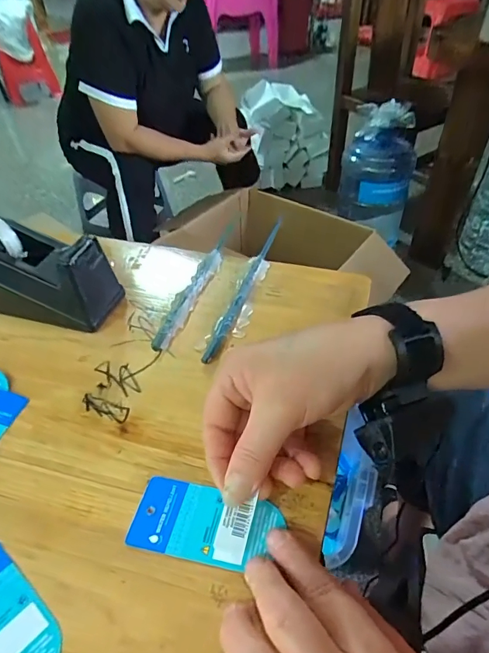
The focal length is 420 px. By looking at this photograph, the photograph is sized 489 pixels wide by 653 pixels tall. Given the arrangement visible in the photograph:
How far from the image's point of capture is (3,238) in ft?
1.236

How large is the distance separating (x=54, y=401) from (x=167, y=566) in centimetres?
16.2

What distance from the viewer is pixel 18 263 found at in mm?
371

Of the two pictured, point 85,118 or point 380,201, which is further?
point 380,201

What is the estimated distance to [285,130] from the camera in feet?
7.126

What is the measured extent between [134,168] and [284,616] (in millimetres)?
1395

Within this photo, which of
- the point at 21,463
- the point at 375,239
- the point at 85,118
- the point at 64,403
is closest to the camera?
the point at 21,463

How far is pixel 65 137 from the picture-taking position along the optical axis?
1554 mm

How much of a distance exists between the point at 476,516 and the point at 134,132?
1.290 meters

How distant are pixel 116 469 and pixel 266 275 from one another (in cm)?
23.7

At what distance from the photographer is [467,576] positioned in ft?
1.347

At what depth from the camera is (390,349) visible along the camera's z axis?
248mm

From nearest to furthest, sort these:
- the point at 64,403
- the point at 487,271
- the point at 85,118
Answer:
the point at 64,403, the point at 85,118, the point at 487,271

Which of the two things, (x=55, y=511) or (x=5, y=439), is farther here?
(x=5, y=439)

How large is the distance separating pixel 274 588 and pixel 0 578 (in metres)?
0.161

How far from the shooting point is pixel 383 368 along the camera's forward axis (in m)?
0.249

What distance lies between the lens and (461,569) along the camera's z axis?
1.378 feet

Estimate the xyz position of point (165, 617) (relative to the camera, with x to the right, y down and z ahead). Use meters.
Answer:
(-0.043, 0.158, 0.210)

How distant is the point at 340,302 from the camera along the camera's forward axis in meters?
0.398

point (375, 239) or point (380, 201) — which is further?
point (380, 201)

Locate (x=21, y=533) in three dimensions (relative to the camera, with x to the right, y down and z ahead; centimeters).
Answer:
(-13.7, 12.8, 24.8)

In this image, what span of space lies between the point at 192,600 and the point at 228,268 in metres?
0.313

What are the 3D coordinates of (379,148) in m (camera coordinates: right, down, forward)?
(0.464, -0.589, 1.550)
